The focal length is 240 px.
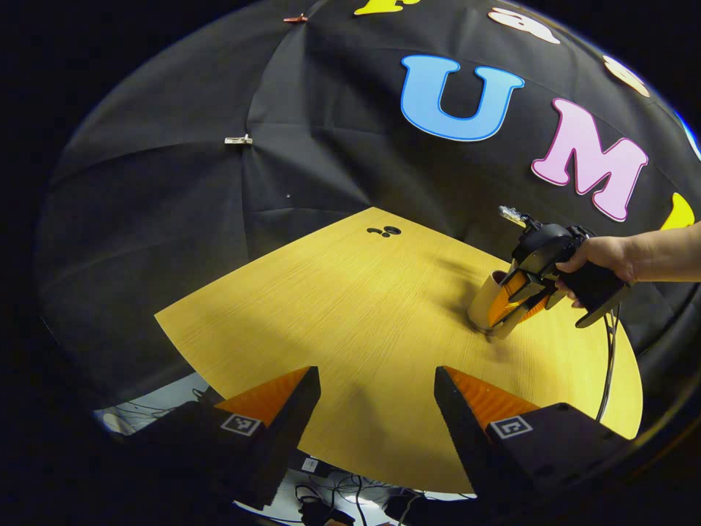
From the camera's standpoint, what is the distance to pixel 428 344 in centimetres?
31.8

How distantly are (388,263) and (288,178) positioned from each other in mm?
457

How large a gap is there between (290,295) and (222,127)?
594mm

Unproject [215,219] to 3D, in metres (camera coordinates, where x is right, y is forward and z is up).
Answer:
(-0.424, 0.629, 0.152)

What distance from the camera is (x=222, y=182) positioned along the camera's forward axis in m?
0.591

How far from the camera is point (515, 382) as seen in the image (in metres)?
0.261

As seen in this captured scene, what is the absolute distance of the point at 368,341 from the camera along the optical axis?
30.9cm

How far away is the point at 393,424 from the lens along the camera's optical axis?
20.2 centimetres

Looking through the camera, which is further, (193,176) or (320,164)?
(320,164)

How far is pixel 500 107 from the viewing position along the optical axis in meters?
0.377

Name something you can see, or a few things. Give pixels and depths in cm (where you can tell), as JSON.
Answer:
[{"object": "floor", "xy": [345, 496]}, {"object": "beige cup", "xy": [482, 301], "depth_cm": 35.4}, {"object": "wooden table", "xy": [351, 307], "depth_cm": 36.1}, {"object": "cable", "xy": [607, 364]}]

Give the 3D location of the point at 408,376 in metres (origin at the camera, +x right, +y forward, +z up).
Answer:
(0.071, 0.264, -0.168)

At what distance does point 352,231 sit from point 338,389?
0.443 meters

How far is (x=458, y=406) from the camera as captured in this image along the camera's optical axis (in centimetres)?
8.8

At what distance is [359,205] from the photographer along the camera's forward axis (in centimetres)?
76.3

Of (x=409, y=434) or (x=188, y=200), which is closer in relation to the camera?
(x=409, y=434)

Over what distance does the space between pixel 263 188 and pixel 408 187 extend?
1.490ft

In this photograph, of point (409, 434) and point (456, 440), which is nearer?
point (456, 440)
